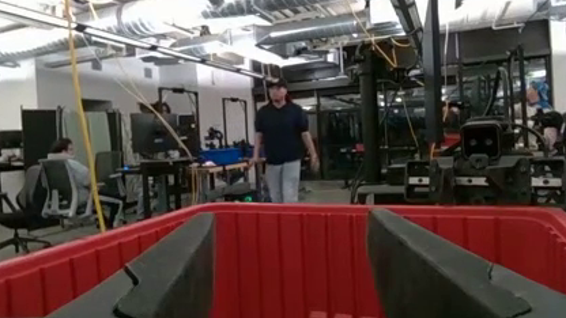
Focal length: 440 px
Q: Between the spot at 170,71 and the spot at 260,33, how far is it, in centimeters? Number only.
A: 129.0
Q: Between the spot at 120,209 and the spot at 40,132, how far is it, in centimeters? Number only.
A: 136.1
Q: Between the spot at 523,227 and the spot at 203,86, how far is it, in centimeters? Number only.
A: 558.1
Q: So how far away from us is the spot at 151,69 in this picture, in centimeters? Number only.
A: 569.1
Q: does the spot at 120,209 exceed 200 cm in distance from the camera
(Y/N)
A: Y.
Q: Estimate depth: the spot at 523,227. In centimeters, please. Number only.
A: 48.7
